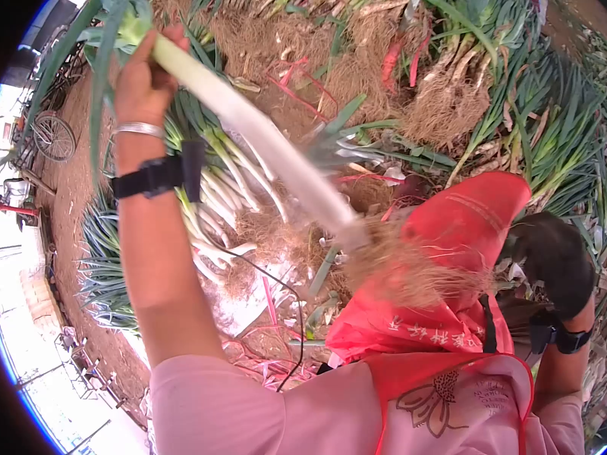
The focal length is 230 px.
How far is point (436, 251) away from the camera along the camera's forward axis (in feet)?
0.876

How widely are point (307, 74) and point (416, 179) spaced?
1.661 feet

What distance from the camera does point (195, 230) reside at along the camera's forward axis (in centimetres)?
80.2

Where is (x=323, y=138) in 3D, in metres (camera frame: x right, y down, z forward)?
(0.061, -0.293, 0.734)

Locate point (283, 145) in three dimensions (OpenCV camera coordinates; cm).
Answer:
(-1.9, -7.2, 19.8)

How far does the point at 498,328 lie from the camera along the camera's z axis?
31.5 cm

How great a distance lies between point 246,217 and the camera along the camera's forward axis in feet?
2.532

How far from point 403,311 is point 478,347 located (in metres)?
0.148

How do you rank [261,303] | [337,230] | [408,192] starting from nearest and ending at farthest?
[337,230]
[408,192]
[261,303]

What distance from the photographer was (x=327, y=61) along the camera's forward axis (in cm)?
64.4

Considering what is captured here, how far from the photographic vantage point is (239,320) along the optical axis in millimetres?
871

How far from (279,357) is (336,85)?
1011mm

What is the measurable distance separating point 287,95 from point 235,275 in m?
0.693

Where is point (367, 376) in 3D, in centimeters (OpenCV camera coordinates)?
(6.4, 16.5, 21.1)

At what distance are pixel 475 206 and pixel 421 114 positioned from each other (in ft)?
1.163

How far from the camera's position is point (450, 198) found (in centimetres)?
32.5

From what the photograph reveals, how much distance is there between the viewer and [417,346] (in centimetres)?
27.3

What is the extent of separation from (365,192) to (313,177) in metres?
0.563

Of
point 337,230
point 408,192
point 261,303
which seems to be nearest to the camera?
point 337,230

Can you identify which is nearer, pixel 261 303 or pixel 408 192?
pixel 408 192

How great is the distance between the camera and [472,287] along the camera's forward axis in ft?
0.860

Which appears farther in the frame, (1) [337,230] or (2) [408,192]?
(2) [408,192]
